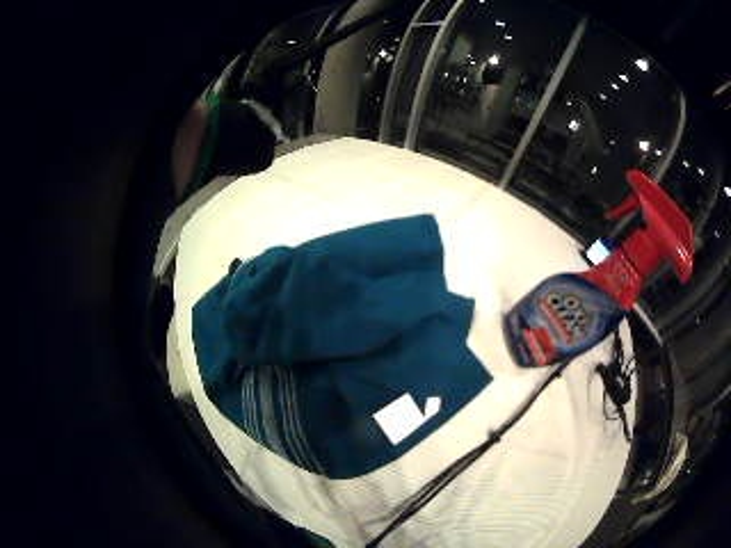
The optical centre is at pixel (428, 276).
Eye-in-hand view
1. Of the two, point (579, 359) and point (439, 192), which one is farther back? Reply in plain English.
The more distant is point (439, 192).
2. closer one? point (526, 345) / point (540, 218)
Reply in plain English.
Point (526, 345) is closer to the camera.
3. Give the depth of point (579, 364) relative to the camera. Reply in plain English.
Estimated at 223 millimetres.
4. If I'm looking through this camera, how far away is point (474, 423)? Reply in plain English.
About 159 millimetres.
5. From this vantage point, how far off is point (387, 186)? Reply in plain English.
397 millimetres or so.
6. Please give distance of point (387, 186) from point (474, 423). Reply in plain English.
That's roughly 464 millimetres.
